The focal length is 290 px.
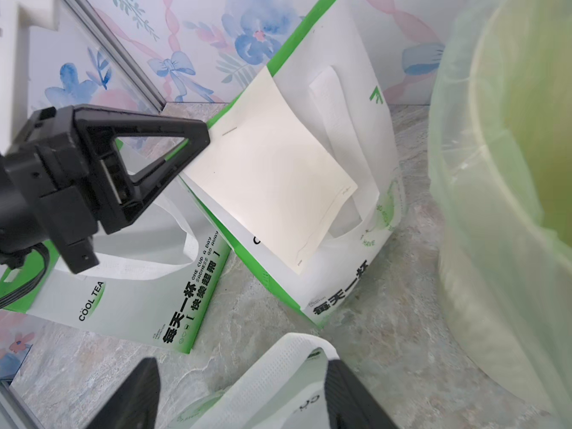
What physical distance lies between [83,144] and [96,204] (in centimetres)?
3.3

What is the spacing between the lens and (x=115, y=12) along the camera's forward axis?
0.56 m

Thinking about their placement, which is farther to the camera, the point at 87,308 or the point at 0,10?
the point at 87,308

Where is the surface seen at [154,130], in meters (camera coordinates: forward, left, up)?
(0.166, 0.081, 0.048)

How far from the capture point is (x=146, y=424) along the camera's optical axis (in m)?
0.08

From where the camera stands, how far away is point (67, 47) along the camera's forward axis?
553 mm

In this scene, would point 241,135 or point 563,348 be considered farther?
point 241,135

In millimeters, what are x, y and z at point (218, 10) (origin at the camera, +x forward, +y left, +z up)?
(493, 122, 338)

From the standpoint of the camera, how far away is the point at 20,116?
4.86 inches

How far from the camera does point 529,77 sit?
0.696 feet

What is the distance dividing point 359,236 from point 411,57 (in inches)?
12.42

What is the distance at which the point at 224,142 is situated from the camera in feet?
0.68

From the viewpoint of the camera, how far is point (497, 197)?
130mm

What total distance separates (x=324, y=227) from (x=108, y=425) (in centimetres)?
21.5

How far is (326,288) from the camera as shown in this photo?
1.046 ft

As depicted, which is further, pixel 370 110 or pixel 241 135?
pixel 370 110

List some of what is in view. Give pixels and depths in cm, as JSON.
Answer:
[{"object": "cream receipt", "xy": [268, 174], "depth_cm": 22.7}, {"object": "upright green-and-white takeout bag", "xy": [356, 64], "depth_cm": 25.2}, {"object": "lined waste bin", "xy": [478, 220], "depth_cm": 14.6}]

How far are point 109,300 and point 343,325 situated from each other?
302 millimetres
